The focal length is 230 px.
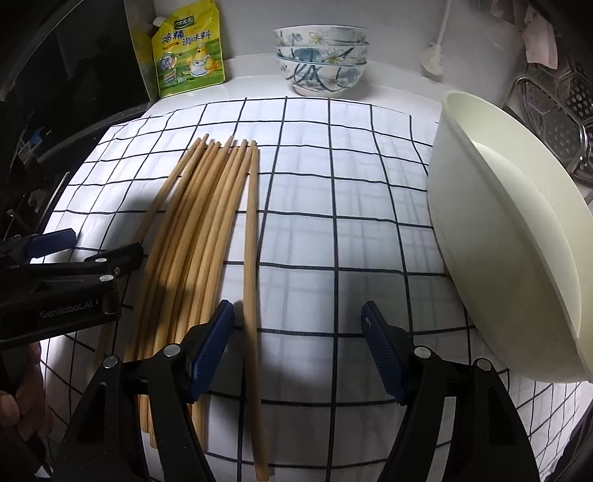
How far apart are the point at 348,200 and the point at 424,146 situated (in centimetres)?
13.8

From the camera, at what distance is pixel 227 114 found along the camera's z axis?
0.21m

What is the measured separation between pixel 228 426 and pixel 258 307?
7.1 cm

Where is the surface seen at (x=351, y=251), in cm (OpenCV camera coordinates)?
(3.4, -0.1, 14.2)

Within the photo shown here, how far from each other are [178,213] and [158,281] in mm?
55

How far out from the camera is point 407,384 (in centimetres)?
6.3

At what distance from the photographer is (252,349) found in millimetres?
110

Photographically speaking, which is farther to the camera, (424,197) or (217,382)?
(424,197)

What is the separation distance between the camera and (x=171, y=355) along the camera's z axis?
7.0 centimetres

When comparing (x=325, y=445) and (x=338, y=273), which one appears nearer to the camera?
(x=325, y=445)

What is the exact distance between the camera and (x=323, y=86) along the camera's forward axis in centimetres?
21.9

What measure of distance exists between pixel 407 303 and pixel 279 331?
0.08 meters

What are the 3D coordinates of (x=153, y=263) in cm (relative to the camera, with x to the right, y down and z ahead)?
(-9.6, 0.7, 13.0)

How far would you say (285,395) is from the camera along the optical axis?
10.2cm

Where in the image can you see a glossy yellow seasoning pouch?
(189, 55)

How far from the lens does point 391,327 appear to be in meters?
0.09

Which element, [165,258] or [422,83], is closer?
[165,258]

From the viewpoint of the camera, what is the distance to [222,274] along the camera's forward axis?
13.3 centimetres
